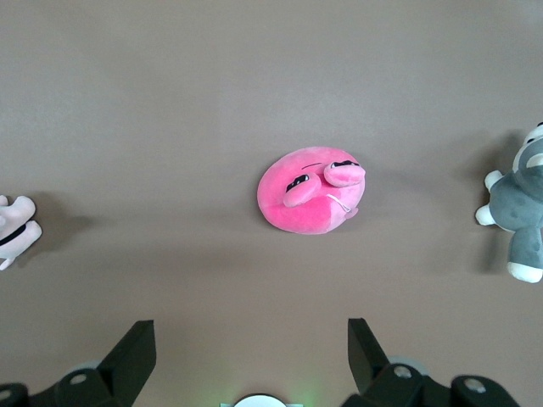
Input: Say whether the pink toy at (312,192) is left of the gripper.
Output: No.
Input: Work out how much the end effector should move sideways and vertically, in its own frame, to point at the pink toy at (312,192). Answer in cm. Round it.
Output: Right: 7 cm, then up: 4 cm.
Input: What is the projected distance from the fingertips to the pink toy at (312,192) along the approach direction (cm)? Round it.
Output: ~32 cm.
